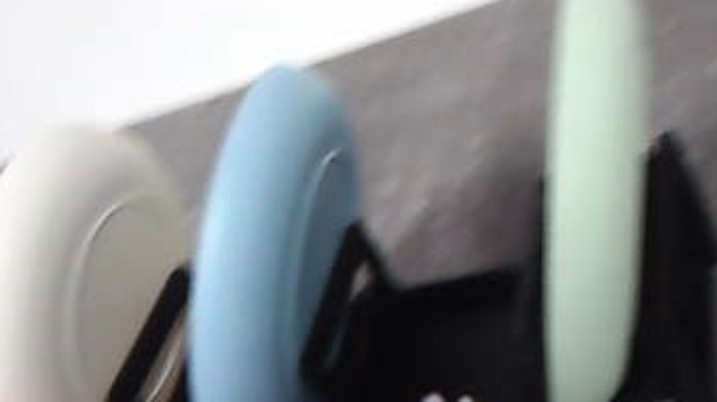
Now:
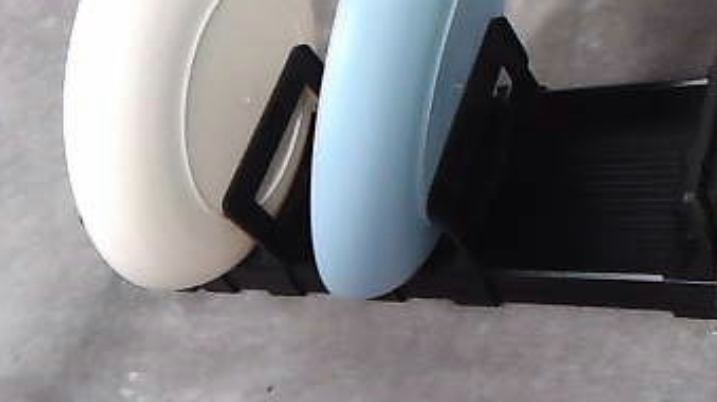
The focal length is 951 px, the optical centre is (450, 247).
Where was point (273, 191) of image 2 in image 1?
[154, 397]
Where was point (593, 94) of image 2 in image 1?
[444, 287]
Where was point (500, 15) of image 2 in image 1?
[354, 222]
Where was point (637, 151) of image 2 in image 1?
[485, 330]
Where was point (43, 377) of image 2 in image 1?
out of view
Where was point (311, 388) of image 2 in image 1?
out of view
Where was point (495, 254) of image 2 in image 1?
out of view
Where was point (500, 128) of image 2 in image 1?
[365, 319]
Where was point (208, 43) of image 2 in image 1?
[100, 256]
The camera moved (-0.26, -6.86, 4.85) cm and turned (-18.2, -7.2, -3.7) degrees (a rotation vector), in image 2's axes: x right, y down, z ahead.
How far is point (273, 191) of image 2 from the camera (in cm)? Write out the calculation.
Same point in image 1: (154, 397)
Lens distortion: small
Without the rotation = (154, 397) rotated by (18.2, 7.2, 3.7) degrees = (282, 77)
Parallax in y = 77 - 191 = -114 px
Pixels from centre = 77 - 247 = -170 px
Depth = (focal length * move down - pixels from centre * move ahead) / parallax = (951 * (-6.86) - (-170) * 4.85) / (-114) = (-6523.86 - (-824.5)) / (-114) = -5699.36 / (-114) = 50.0 cm
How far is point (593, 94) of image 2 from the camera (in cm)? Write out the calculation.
Same point in image 1: (444, 287)
Lens distortion: small
Without the rotation = (444, 287) rotated by (18.2, 7.2, 3.7) degrees = (575, -19)
Parallax in y = -19 - 94 = -113 px
Pixels from centre = -19 - 247 = -266 px
Depth = (focal length * move down - pixels from centre * move ahead) / parallax = (951 * (-6.86) - (-266) * 4.85) / (-113) = (-6523.86 - (-1290.1)) / (-113) = -5233.76 / (-113) = 46.3 cm
